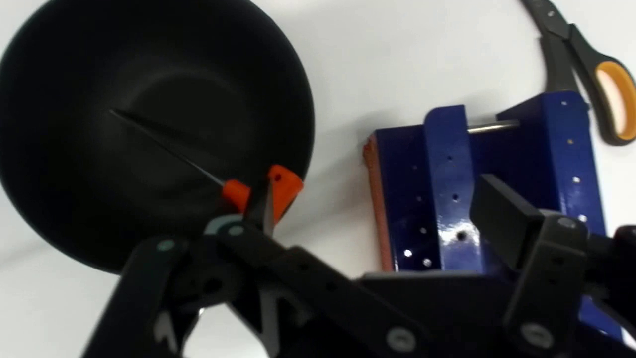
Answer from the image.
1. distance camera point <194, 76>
29.6 cm.
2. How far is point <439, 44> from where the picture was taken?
33.0 cm.
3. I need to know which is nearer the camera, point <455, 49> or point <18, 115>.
Point <18, 115>.
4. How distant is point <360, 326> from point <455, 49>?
32.0 cm.
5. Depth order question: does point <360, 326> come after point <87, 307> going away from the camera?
Nope.
